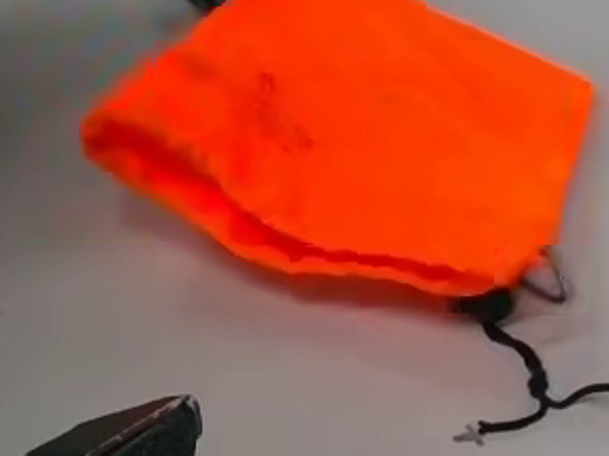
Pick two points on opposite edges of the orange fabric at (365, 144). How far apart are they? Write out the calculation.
Physical size ≈ 14.8 cm
Edge pixels: (169, 51), (557, 236)
Size in pixels = √((557 − 169)² + (236 − 51)²) = 430 px
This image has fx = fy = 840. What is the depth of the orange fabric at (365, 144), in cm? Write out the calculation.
Distance from the camera = focal length × physical size ÷ size in pixels = 840 × 14.8 ÷ 430 = 28.9 cm
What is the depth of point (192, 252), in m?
0.268
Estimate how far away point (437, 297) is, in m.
0.269
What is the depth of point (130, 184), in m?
0.260
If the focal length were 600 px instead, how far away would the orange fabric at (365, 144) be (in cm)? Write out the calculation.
Distance from the camera = focal length × physical size ÷ size in pixels = 600 × 14.8 ÷ 430 = 20.7 cm
